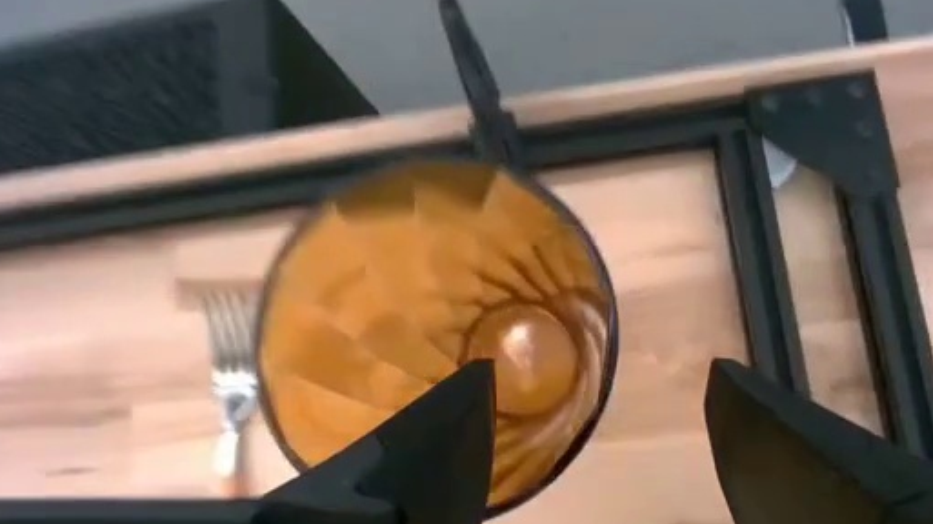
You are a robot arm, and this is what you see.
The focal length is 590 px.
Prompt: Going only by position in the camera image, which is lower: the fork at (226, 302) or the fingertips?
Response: The fingertips are lower in the camera image.

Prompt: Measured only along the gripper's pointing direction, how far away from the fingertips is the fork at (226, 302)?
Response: Around 7.9 in to go.

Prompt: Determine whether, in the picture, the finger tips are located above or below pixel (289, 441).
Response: In the picture, the finger tips are above pixel (289, 441).

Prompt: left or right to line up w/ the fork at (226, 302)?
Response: Left!

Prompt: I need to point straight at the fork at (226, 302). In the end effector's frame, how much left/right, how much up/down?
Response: It's 7.3 in left and 2.6 in down in the gripper's frame.

